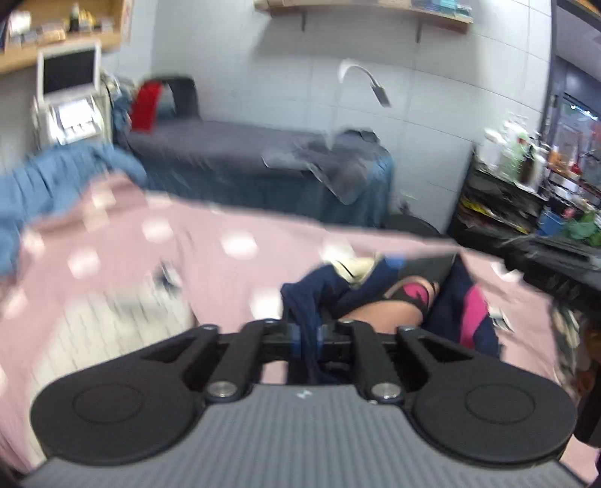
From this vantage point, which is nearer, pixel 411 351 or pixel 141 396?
pixel 141 396

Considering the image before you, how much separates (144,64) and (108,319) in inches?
95.45

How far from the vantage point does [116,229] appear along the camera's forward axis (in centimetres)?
55.7

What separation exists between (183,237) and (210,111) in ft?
5.175

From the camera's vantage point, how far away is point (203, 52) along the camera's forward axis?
5.117ft

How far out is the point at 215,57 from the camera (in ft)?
5.087

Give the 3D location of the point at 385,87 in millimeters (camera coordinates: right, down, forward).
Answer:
(452, -851, 1231)

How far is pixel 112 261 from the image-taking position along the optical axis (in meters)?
0.478

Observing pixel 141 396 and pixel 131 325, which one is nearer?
pixel 141 396

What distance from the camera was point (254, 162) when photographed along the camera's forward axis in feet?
3.388

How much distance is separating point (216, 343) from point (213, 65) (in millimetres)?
2085

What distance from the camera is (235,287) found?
1.611 feet

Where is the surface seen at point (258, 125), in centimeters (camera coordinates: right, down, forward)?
(-25.5, -78.9, 163.4)

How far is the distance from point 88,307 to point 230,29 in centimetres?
191.5

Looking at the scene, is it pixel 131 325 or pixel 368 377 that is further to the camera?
pixel 131 325

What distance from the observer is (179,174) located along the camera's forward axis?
121.7cm

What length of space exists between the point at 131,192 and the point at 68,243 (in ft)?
0.811

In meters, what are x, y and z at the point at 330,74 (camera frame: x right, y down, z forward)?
(0.174, -0.976, 1.331)

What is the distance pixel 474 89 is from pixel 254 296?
55.06 inches

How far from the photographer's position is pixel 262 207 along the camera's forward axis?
1.096 meters

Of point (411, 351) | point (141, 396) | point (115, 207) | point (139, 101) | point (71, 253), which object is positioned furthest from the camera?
point (139, 101)

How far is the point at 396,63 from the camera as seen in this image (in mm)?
1139

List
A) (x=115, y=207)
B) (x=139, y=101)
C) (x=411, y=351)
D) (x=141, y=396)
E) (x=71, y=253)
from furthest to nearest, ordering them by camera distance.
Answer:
1. (x=139, y=101)
2. (x=115, y=207)
3. (x=71, y=253)
4. (x=411, y=351)
5. (x=141, y=396)
